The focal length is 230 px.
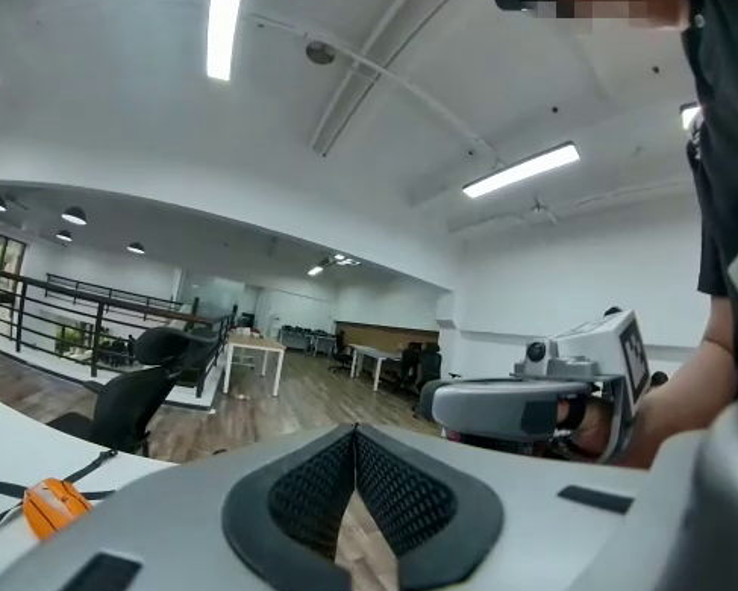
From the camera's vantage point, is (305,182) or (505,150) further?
(305,182)

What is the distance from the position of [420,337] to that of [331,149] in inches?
145.45

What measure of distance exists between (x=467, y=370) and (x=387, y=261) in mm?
2216

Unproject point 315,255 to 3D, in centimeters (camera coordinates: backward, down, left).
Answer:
(-564.2, -103.4, 133.5)

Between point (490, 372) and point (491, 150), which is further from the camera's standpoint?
point (490, 372)

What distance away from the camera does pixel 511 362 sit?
2.953 m

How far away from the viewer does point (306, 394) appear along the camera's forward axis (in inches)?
130.89

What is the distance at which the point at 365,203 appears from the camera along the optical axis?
3.182 metres

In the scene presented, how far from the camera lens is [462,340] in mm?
3748

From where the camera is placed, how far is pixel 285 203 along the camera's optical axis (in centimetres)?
258.5

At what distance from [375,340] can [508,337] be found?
3429mm

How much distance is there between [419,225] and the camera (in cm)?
365.7

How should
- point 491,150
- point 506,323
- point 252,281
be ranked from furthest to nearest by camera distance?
point 252,281, point 506,323, point 491,150

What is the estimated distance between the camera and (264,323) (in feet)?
18.125

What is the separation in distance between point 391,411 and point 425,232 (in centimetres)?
293.6

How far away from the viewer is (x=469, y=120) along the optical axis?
1.998 metres

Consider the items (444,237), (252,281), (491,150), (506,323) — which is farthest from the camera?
(252,281)

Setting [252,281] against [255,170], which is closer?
[255,170]

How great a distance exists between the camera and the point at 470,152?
7.776ft

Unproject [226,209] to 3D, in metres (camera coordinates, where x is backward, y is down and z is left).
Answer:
(-2.215, -0.993, 1.578)

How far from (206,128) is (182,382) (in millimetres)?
3196

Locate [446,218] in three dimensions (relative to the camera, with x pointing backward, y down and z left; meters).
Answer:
(-3.856, -1.347, -1.358)

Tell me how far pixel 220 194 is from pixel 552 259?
4.224 m
